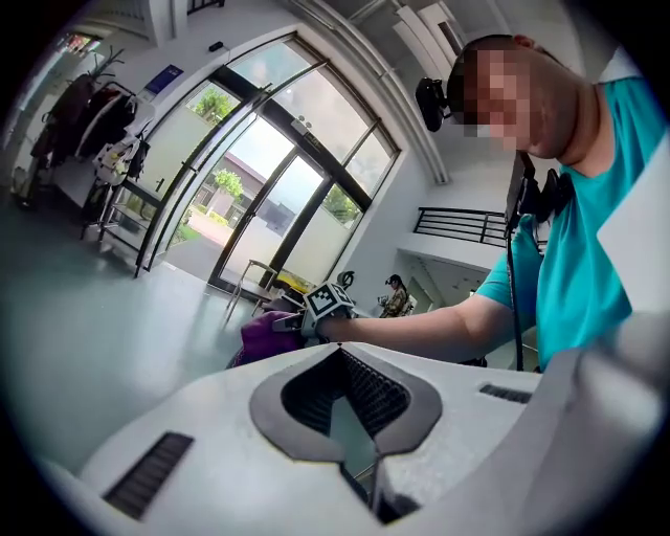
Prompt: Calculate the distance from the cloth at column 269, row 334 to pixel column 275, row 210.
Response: 2.25 m

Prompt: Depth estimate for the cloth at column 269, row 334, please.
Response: 0.35 m

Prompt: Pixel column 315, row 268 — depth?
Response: 2.84 m

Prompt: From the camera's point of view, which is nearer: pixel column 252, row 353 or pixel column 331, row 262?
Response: Pixel column 252, row 353

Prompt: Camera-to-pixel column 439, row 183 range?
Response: 3.56 m

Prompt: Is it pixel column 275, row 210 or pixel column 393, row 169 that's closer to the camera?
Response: Pixel column 275, row 210

